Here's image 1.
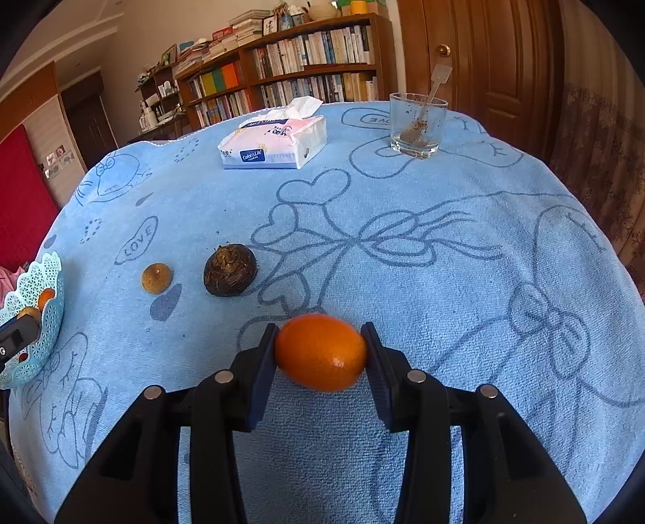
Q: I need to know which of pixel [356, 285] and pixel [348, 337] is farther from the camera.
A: pixel [356, 285]
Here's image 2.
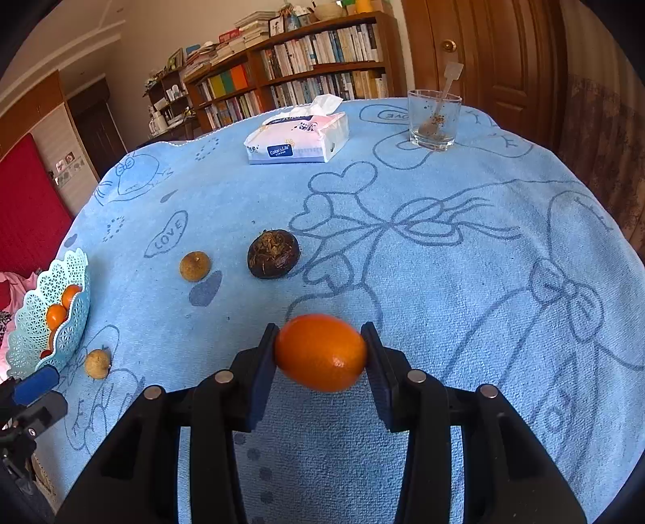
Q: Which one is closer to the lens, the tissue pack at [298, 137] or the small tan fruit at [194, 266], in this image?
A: small tan fruit
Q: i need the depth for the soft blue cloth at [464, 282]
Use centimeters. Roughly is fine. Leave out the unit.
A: 14
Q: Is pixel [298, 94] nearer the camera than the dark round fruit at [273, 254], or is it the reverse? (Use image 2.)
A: dark round fruit at [273, 254]
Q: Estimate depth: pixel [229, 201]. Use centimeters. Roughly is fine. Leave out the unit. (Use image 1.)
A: 25
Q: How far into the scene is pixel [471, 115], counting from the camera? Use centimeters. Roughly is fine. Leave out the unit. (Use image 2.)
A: 32
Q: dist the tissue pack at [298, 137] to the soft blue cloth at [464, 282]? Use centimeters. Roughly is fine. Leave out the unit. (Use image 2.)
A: 24
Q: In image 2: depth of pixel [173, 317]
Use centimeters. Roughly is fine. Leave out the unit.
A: 18
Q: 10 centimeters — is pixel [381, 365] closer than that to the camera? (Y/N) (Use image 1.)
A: Y
